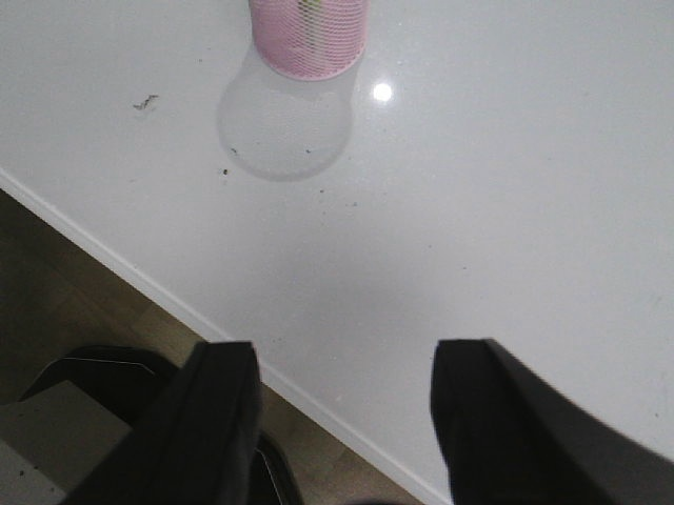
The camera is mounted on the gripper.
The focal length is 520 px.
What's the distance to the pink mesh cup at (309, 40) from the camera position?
32.4 cm

